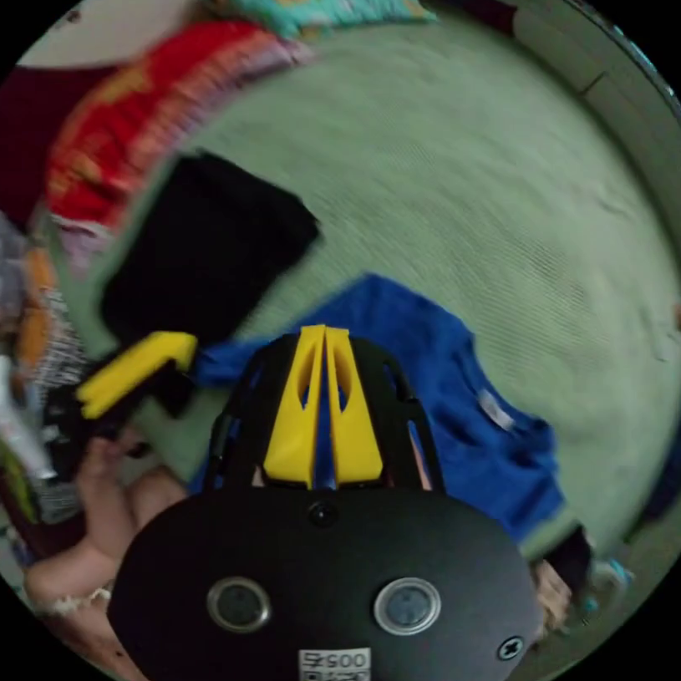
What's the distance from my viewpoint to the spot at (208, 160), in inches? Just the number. 11.2
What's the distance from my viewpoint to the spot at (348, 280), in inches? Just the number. 11.2
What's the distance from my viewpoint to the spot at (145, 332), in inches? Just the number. 10.8
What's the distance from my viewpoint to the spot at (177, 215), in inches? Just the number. 10.8
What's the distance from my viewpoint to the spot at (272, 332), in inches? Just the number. 10.9
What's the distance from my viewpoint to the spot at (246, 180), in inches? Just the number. 11.2
